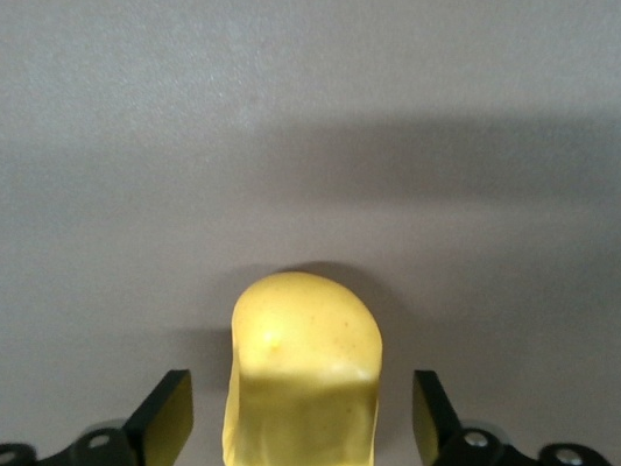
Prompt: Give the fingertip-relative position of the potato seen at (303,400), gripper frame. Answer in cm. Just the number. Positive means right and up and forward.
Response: 0.2, 1.6, -3.0

